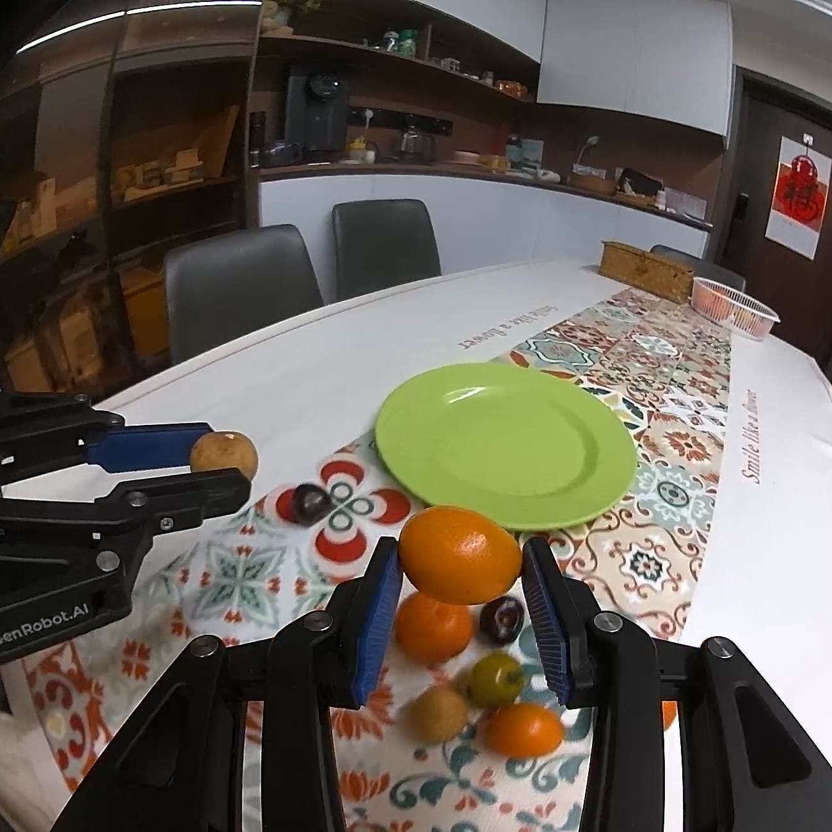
If a hand at the photo's centre retreats from the woven box at (642,270), does it go right or left?
[A] left [B] right
Answer:
A
Where would the white basket at (728,307) land, top or bottom, once the image is given a quarter-turn clockwise?
[A] bottom [B] top
Answer:
A
